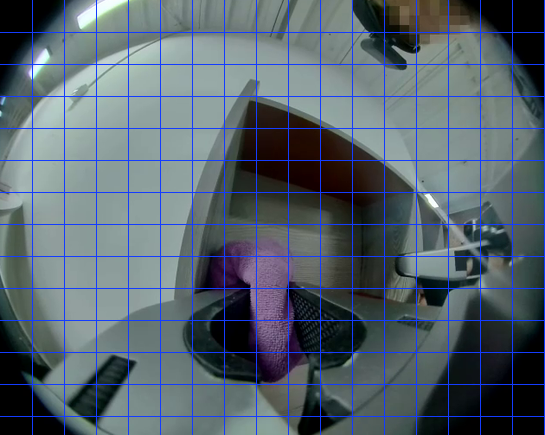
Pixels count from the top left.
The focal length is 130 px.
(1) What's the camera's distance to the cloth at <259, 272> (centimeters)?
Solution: About 8.0 centimeters
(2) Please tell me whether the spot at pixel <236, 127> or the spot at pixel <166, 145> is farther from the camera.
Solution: The spot at pixel <166, 145>
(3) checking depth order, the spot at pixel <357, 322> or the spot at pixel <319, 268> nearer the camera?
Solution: The spot at pixel <357, 322>
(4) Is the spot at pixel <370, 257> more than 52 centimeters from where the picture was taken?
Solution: No
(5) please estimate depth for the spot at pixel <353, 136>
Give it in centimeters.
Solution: About 36.4 centimeters
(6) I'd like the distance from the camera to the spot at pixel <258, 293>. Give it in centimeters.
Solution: About 7.8 centimeters
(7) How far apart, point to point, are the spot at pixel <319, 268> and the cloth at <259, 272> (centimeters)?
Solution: About 18.7 centimeters
